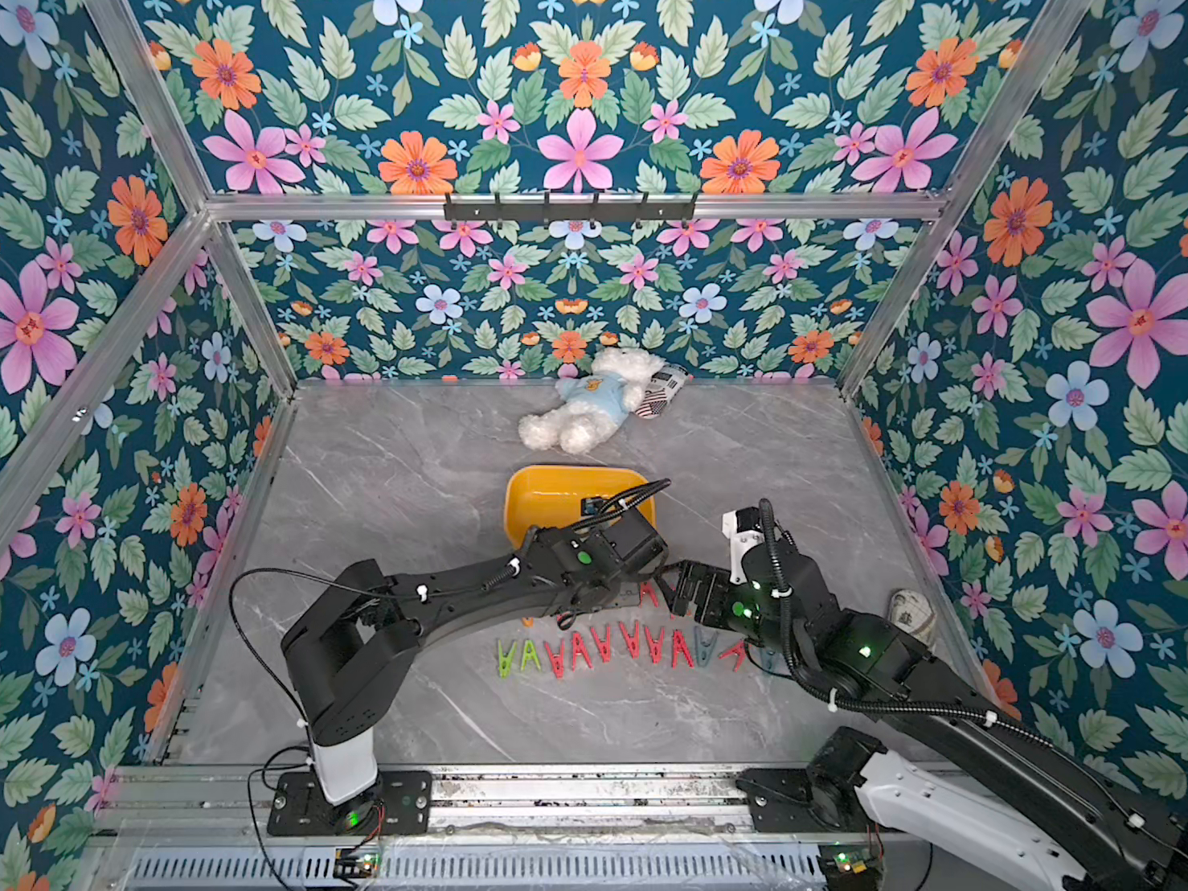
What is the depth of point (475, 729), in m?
0.816
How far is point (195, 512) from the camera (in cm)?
97.1
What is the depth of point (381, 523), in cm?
102.2
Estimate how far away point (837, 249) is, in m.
1.032
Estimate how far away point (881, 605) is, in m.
0.928
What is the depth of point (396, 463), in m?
1.100
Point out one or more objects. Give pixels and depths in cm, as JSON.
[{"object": "teal clothespin", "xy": [704, 649], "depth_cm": 86.9}, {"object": "black hook rail", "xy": [496, 210], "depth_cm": 93.7}, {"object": "aluminium base rail", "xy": [526, 800], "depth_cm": 76.4}]
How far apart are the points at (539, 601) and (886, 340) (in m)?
0.954
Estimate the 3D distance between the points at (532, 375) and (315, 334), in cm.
44.3
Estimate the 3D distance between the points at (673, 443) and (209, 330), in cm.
85.5
